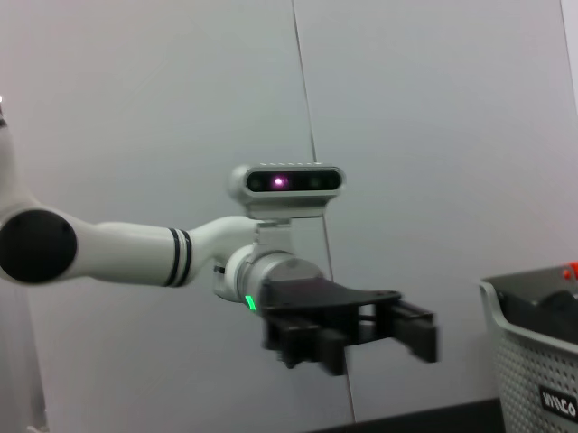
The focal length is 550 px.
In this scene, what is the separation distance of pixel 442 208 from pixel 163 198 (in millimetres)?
392

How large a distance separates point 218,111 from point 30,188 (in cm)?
25.9

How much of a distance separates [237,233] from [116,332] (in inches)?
12.06

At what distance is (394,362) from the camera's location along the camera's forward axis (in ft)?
2.522

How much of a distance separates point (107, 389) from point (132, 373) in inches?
1.48

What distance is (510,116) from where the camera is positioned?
0.817 m

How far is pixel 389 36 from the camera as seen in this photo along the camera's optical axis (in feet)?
2.584

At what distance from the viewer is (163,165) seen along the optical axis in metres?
0.732

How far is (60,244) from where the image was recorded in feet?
1.405

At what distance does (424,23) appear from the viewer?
0.797m

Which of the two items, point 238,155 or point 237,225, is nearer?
point 237,225

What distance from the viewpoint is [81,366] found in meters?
0.717

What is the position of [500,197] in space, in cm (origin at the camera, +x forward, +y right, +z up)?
(80.6, 30.1, 3.0)

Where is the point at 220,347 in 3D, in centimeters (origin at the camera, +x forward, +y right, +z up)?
(74.0, -10.0, -17.6)

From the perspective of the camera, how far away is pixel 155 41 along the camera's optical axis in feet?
2.405

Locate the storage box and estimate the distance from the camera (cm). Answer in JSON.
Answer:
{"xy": [537, 362], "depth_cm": 47.7}

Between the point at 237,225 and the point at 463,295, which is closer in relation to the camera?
the point at 237,225
